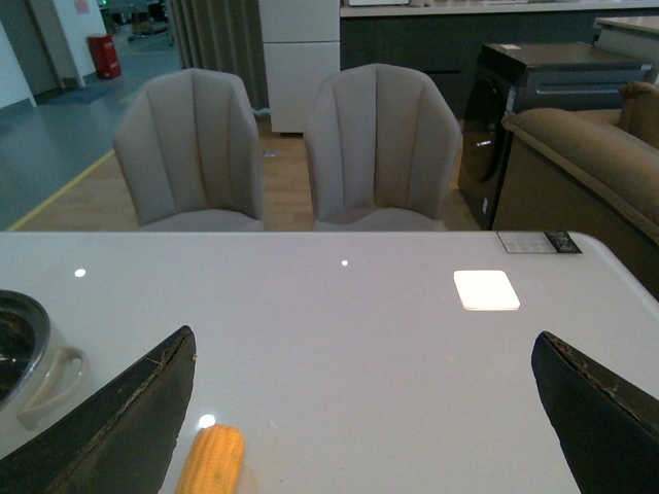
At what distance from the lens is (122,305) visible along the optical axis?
0.649m

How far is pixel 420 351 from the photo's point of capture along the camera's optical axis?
56.1 cm

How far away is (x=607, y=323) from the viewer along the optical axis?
0.605 m

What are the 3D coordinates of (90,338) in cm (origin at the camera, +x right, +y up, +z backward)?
(-34.4, -12.4, -58.5)

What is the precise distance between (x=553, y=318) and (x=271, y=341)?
42.2 centimetres

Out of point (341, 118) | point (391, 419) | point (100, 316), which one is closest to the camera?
point (391, 419)

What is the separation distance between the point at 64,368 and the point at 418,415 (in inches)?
14.91

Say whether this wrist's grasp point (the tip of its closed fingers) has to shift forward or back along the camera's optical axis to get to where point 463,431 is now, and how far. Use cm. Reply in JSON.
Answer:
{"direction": "forward", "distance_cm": 35.6}

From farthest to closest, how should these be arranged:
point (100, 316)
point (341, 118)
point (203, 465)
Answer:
point (341, 118), point (100, 316), point (203, 465)

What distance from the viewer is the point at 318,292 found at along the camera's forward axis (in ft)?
2.205

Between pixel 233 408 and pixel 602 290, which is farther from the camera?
pixel 602 290

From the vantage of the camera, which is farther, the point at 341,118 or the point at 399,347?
the point at 341,118

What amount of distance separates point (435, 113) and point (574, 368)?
1.124m

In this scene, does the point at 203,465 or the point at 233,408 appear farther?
the point at 233,408

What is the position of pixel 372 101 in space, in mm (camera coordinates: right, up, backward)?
(121, 426, -1158)

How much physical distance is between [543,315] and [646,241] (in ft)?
2.149

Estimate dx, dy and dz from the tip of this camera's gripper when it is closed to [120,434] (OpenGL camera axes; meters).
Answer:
(-0.044, -0.009, 0.031)

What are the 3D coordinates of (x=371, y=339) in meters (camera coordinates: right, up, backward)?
(0.059, -0.124, -0.582)

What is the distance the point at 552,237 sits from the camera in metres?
0.804

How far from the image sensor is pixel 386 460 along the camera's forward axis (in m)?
0.429

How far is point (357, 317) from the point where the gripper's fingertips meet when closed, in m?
0.526

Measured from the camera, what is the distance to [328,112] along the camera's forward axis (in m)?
1.145

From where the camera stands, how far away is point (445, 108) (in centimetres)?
110.2

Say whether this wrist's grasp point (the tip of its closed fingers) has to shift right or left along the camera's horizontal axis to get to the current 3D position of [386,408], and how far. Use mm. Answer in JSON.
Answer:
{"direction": "right", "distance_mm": 60}

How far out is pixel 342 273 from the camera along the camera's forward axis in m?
0.718

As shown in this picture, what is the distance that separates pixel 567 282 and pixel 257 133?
2.966 ft

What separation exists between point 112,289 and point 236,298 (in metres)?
0.214
